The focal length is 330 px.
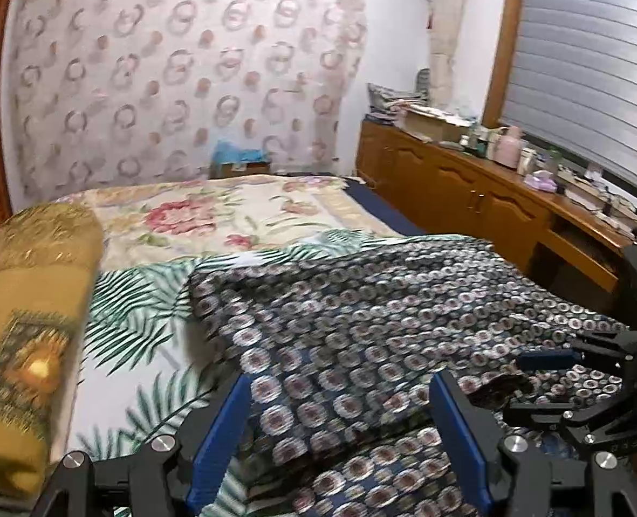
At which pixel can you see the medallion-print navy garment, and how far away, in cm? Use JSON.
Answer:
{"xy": [381, 333], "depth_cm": 27.3}

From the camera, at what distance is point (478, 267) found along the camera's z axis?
16.42 inches

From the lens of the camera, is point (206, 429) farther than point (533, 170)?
No

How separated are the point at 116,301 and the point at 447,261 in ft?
1.271

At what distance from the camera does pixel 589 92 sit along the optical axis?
3.817ft

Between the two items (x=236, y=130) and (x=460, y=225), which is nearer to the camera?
(x=460, y=225)

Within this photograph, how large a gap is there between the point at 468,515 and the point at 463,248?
375 millimetres

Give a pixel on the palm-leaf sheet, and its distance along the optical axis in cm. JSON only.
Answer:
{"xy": [132, 312], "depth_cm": 27.3}

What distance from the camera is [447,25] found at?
5.603ft

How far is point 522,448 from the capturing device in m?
0.061

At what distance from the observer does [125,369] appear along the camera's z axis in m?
0.218

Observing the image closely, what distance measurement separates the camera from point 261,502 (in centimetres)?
15.4

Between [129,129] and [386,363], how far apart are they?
2039 mm

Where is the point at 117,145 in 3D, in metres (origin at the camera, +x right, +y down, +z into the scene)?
(-1.213, -0.709, 1.669)

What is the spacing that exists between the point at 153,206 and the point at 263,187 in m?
0.463

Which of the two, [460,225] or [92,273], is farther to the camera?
[460,225]

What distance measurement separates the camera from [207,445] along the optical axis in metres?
0.072

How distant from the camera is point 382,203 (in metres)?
1.405

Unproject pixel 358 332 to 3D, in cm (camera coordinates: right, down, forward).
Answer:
(3.3, 6.1, 27.1)
